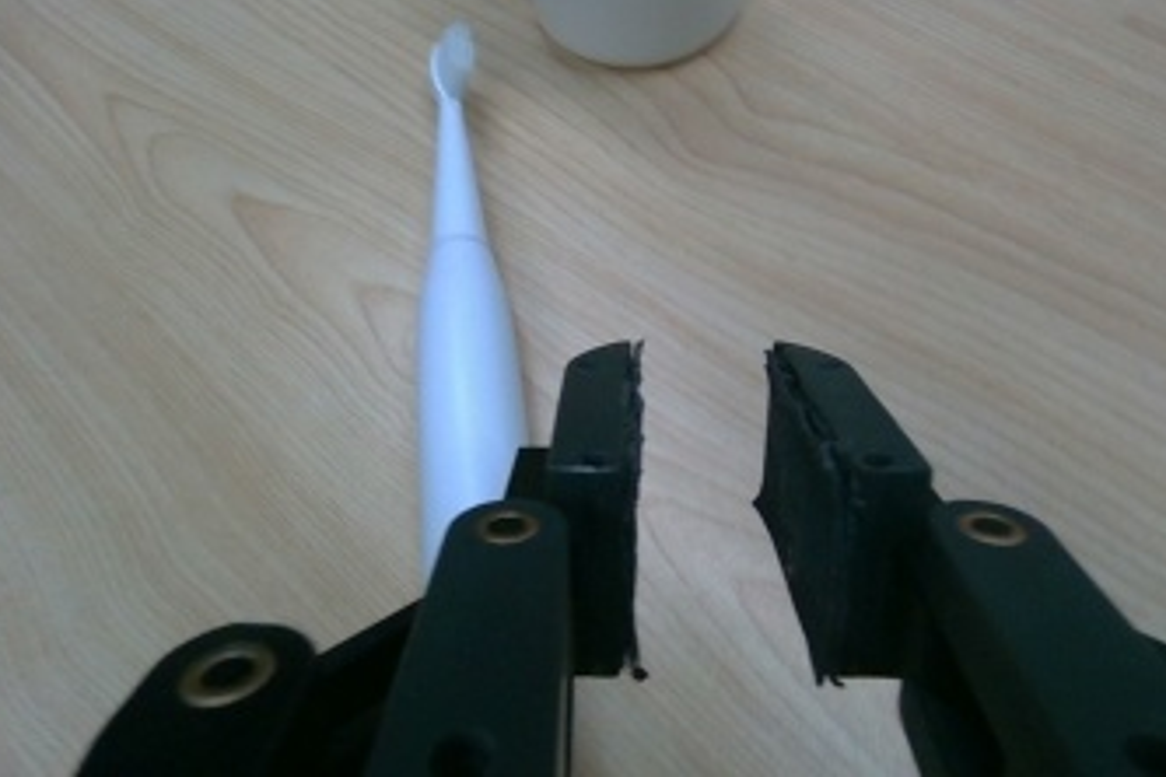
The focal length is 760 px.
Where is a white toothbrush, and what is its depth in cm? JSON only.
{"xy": [474, 432], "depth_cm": 17.4}
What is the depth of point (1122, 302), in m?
0.195
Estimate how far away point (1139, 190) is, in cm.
21.2
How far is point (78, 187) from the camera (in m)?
0.232
